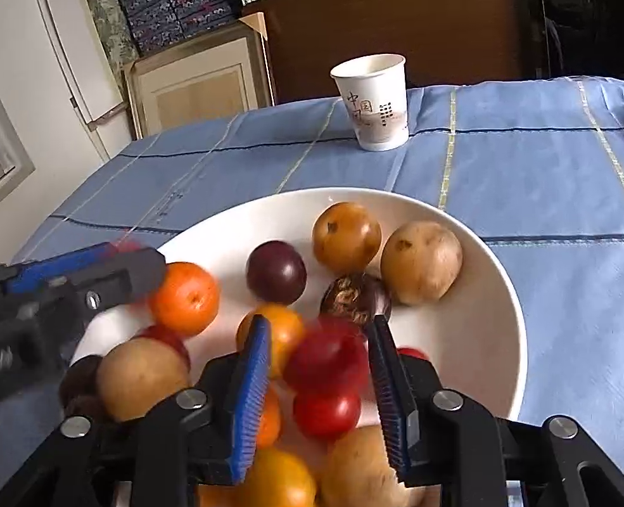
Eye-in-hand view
**Question:** How far back from the lens is the blue checked cloth at (603, 208) (centimeters)? Just the number.
**Answer:** 22.6

**Question:** Point to the bowl, then give the depth in centimeters.
**Answer:** (502, 335), 15.8 cm

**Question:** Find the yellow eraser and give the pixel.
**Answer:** yellow eraser not found

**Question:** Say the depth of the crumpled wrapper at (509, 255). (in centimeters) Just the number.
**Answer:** not in the image

**Question:** Can the camera see the paper cup right now? Answer yes or no.
**Answer:** yes

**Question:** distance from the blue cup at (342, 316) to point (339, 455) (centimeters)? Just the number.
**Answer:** no blue cup in view

**Question:** Is the dark plum at (277, 272) further away from the camera than point (610, 70)? Answer yes or no.
**Answer:** no

